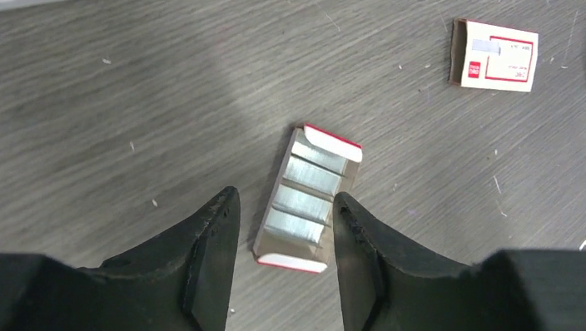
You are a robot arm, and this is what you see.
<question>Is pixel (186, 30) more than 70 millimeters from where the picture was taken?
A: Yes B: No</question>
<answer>A</answer>
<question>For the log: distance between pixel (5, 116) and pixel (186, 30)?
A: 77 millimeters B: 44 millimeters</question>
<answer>A</answer>
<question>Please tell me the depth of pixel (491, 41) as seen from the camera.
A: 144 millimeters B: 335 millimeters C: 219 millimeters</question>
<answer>C</answer>
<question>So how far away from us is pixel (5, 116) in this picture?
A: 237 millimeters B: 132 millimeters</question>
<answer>B</answer>
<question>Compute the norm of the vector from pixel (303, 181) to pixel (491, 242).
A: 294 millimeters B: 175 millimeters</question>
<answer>B</answer>
